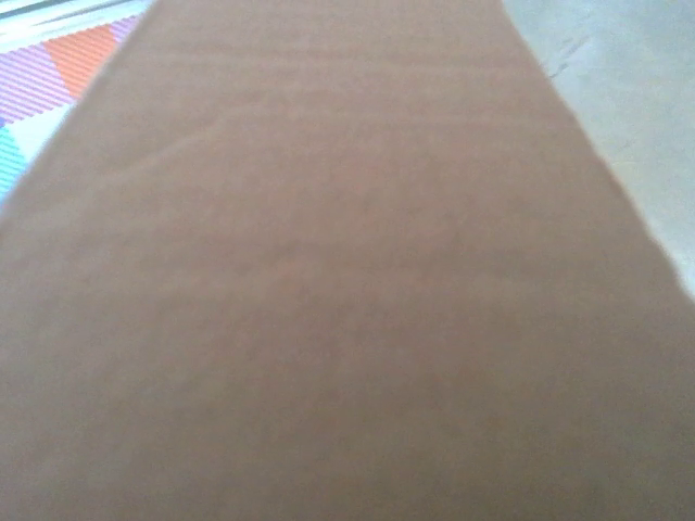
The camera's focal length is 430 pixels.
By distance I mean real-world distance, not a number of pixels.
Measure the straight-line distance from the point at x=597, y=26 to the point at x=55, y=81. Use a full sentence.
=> The estimated distance from the point at x=55, y=81 to the point at x=597, y=26 is 68.6 centimetres.
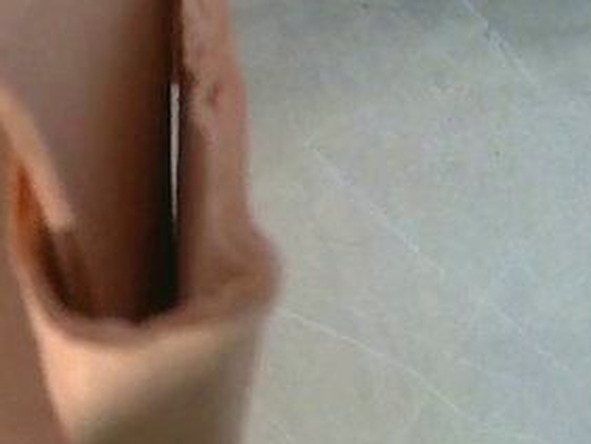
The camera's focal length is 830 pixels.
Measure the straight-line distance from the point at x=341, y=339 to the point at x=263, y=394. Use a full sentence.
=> The estimated distance from the point at x=263, y=394 to the point at x=341, y=339 is 1.7 centimetres.
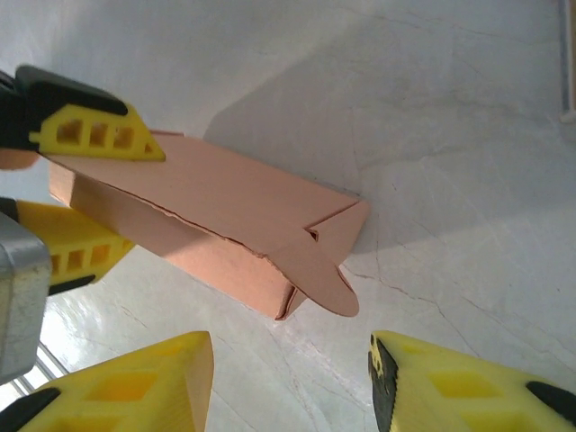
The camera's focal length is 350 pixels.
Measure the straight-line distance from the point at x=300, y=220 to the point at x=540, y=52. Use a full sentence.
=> The estimated distance from the point at x=540, y=52 to the point at x=300, y=220 is 17.5 centimetres.
